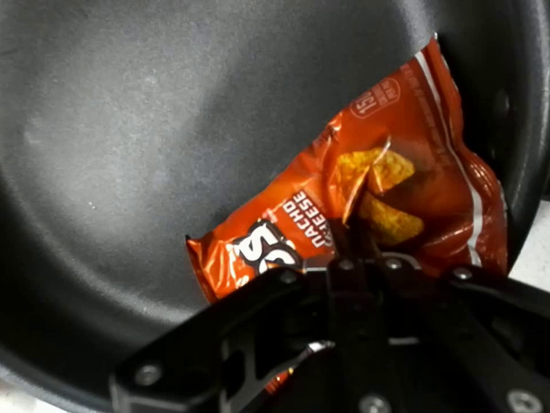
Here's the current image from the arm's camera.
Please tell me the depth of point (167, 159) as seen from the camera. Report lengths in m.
0.211 m
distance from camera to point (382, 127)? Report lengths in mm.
155 mm
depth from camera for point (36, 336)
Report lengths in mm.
218 mm
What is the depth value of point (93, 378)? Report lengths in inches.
8.5 in
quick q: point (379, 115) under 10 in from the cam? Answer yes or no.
Yes
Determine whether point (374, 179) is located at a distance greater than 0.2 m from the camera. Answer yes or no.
No
